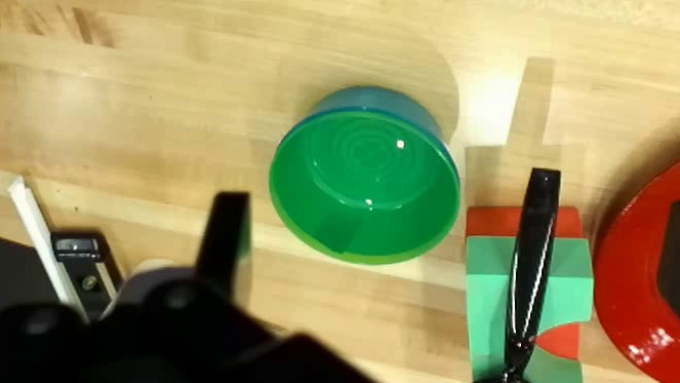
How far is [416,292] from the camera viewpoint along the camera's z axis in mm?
594

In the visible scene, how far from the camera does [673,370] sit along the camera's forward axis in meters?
0.560

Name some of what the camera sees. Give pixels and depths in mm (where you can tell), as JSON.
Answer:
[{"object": "green bowl", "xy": [372, 171], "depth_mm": 510}, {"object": "black slotted spoon", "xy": [531, 255], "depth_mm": 444}, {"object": "red plate", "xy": [648, 253]}]

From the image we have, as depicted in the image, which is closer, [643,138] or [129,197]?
[643,138]

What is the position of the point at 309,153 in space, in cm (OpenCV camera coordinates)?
(-2.1, -2.6, 50.4)

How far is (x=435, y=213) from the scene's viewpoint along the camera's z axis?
1.587 feet

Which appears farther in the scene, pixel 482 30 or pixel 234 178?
pixel 234 178

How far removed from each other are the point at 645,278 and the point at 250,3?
0.323 metres

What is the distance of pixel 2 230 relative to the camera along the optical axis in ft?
2.045

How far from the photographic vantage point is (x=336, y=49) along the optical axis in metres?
0.470

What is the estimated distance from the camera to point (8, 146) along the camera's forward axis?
564mm

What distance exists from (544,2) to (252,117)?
0.671ft

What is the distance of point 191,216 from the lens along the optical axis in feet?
1.904

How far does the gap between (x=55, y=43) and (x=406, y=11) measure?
23.8cm

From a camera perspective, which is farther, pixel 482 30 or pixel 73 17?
pixel 73 17

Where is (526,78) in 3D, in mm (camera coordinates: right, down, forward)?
(115, -70, 462)

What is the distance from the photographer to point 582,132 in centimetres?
48.0

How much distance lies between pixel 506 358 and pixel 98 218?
326mm
